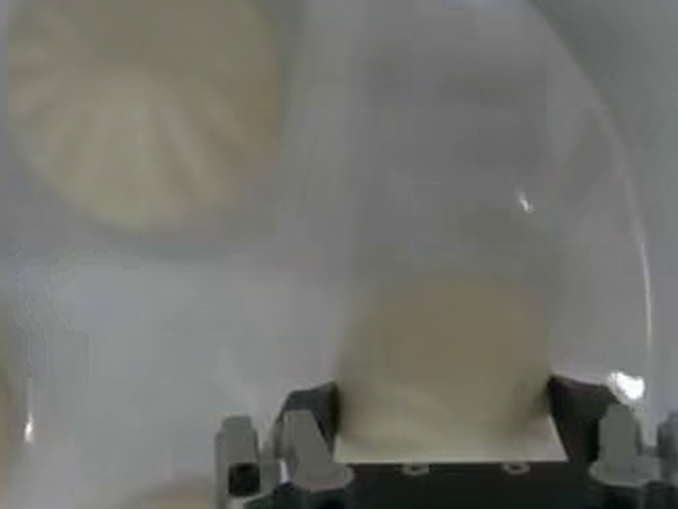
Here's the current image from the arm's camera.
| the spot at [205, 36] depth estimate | 0.217 m. |
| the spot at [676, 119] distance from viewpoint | 0.258 m. |
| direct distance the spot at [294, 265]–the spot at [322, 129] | 0.046 m. |
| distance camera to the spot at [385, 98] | 0.233 m. |
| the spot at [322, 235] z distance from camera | 0.236 m. |
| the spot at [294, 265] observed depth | 0.236 m. |
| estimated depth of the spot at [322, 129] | 0.232 m. |
